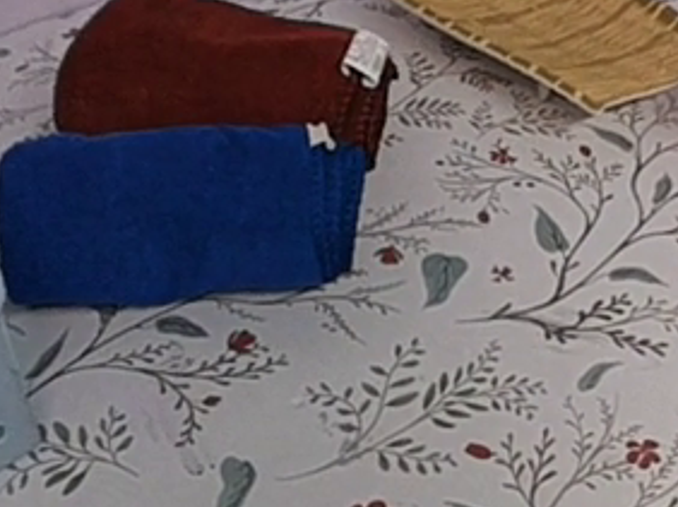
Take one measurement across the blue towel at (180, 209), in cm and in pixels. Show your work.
Actual size ≈ 6.7 cm
Endpoints: (179, 128), (182, 299)
Apparent size = √((182 - 179)² + (299 - 128)²) = 171 px
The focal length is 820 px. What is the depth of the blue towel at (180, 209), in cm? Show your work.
Distance = focal length · actual size / apparent size = 820 · 6.7 / 171 = 32.1 cm
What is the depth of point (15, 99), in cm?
41.5
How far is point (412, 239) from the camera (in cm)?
36.1
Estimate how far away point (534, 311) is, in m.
0.340
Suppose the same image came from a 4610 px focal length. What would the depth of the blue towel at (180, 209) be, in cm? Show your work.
Distance = focal length · actual size / apparent size = 4610 · 6.7 / 171 = 180.6 cm
